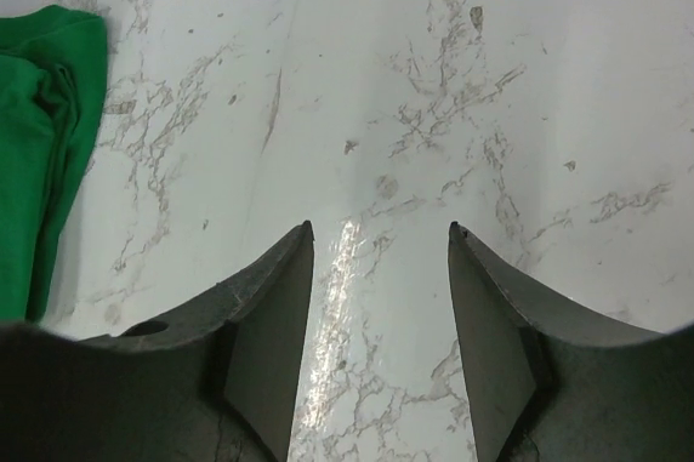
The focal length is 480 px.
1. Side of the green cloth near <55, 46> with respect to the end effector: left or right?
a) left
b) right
a
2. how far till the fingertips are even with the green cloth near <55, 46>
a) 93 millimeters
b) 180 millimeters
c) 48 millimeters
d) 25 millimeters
b
